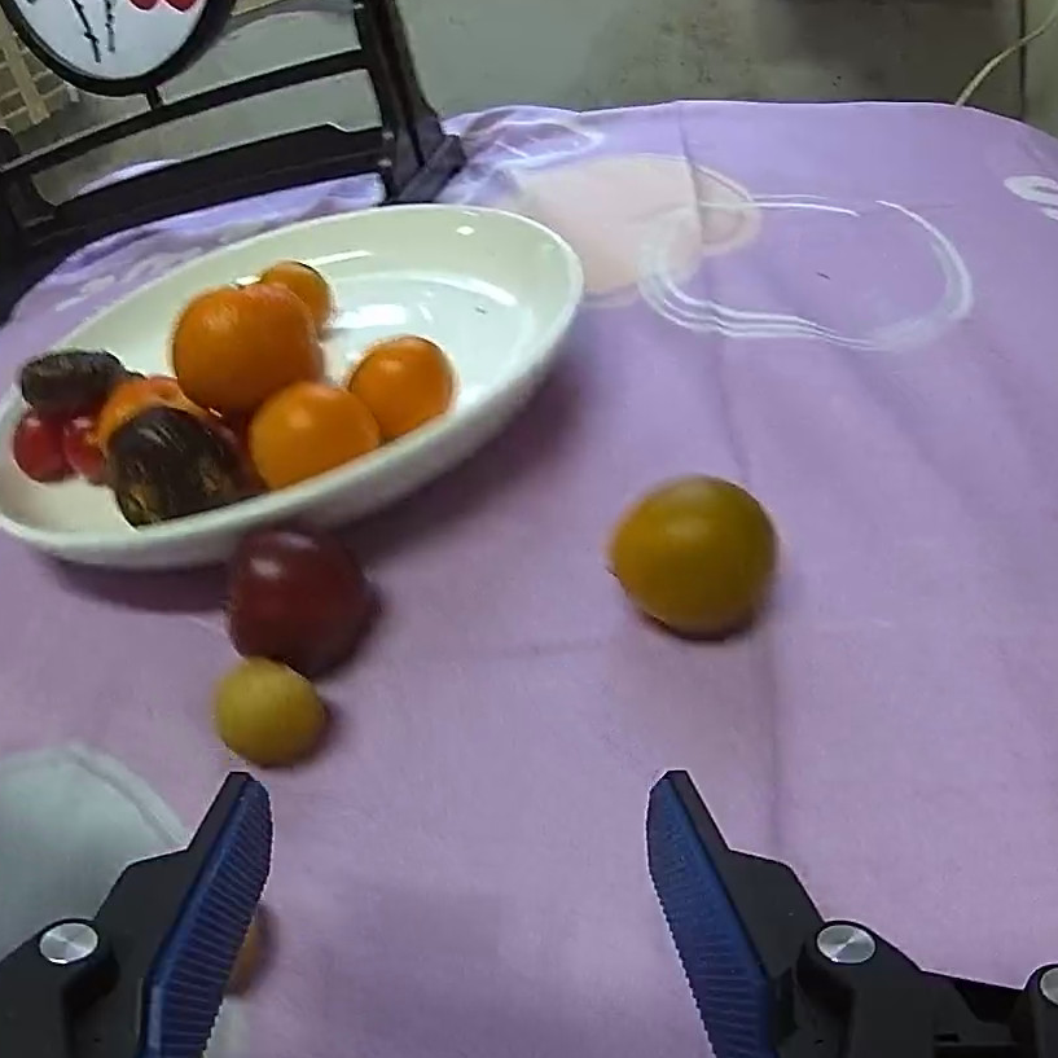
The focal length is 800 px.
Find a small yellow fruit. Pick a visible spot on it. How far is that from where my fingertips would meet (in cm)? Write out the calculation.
Where the fingertips would meet: at (468, 805), depth ≈ 12.9 cm
Small yellow fruit: at (271, 711), depth ≈ 18.6 cm
Forward = object depth - fingertip depth = 18.6 - 12.9 = 5.7 cm
Right of the fingertips ≈ -4.7 cm
Down from the fingertips ≈ -0.6 cm
Straight-line distance = √(forward² + right² + down²) = √(5.7² + (-4.7)² + (-0.6)²) = 7.4 cm
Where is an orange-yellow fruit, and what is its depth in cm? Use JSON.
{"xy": [694, 553], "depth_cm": 18.0}
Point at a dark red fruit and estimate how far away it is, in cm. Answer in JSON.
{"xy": [299, 598], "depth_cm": 19.8}
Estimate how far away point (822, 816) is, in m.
0.153
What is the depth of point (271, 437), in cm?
22.5
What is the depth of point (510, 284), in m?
0.325
